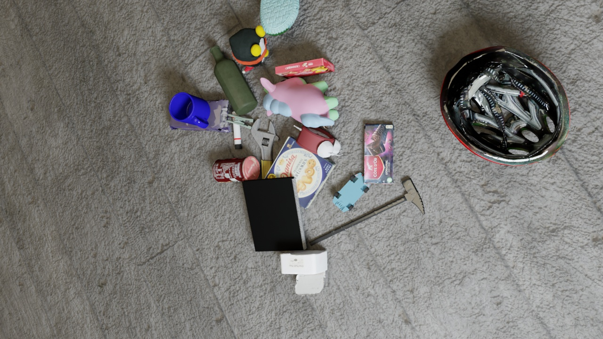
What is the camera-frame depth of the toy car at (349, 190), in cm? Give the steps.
Edge pixels: (363, 175), (335, 205)
True size parallel to the image plane ≈ 10.6 cm
Size in pixels = √((363 − 335)² + (205 − 175)²) = 41 px
Focal length ≈ 430 px
Depth = focal length × true size / size in pixels = 430 × 10.6 / 41 = 111.2 cm
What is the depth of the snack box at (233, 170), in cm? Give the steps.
Edge pixels: (212, 172), (260, 167)
True size parallel to the image plane ≈ 13.6 cm
Size in pixels = √((260 − 212)² + (172 − 167)²) = 48 px
Depth = focal length × true size / size in pixels = 430 × 13.6 / 48 = 121.8 cm
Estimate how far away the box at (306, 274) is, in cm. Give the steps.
Edge pixels: (280, 269), (327, 269)
True size parallel to the image plane ≈ 12.3 cm
Size in pixels = 327 − 280 = 47 px
Depth = focal length × true size / size in pixels = 430 × 12.3 / 47 = 112.5 cm
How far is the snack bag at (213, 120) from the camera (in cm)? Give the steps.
Edge pixels: (169, 124), (230, 124)
True size parallel to the image plane ≈ 18.1 cm
Size in pixels = 230 − 169 = 61 px
Depth = focal length × true size / size in pixels = 430 × 18.1 / 61 = 127.6 cm
